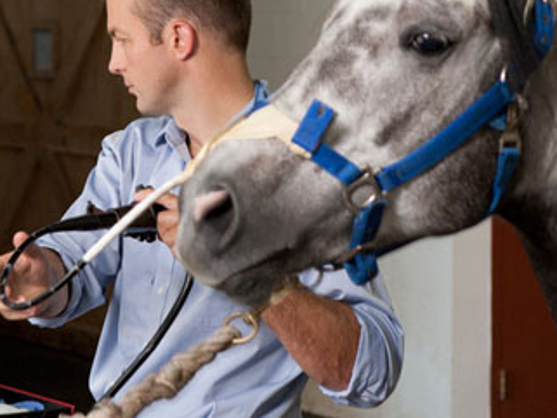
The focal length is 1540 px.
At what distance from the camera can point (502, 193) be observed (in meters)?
1.36

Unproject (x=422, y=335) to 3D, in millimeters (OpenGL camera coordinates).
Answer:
(550, -484, -5974)

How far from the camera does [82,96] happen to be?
757 centimetres

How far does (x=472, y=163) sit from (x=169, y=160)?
77cm

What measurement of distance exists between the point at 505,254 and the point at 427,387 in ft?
1.94

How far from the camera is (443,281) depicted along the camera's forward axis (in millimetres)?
5851

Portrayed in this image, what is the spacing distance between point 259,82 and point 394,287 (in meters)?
4.06

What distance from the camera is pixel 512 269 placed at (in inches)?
233

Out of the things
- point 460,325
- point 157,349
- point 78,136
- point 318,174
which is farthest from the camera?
point 78,136

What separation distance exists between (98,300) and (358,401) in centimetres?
45

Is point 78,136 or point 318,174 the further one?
point 78,136

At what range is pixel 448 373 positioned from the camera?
5860mm

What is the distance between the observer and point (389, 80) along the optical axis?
4.31 ft

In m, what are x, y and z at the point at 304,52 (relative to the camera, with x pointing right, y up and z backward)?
(0.11, 0.63, -6.22)

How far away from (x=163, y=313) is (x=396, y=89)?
77 cm

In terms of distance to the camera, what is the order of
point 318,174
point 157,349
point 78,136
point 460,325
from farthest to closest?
point 78,136, point 460,325, point 157,349, point 318,174

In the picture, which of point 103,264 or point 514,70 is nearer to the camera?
point 514,70

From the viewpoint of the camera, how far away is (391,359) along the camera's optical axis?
1.81 meters

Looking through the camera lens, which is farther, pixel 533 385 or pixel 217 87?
pixel 533 385

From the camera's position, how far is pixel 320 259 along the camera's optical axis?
1312mm

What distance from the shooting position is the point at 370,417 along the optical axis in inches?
243

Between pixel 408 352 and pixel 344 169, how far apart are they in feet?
15.6

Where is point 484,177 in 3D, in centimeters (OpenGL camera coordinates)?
(18, 3, -134)
